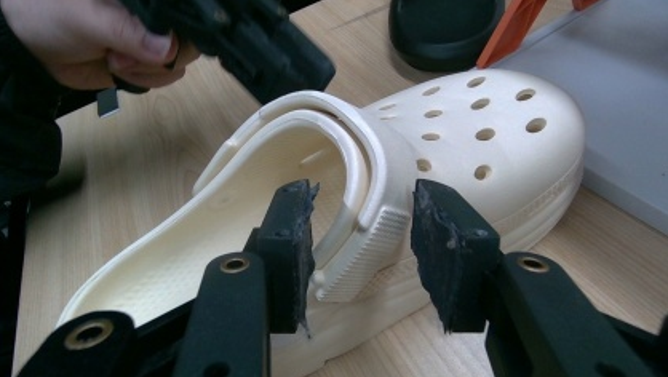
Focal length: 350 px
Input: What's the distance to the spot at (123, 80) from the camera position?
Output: 8.5 in.
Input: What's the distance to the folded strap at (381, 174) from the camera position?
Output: 3.9 in.
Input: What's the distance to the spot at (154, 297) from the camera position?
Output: 6.6 in.
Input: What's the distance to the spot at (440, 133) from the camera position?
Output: 6.1 in.
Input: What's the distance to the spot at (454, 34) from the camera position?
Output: 10.6 in.
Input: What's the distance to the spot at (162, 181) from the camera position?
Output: 10.4 in.
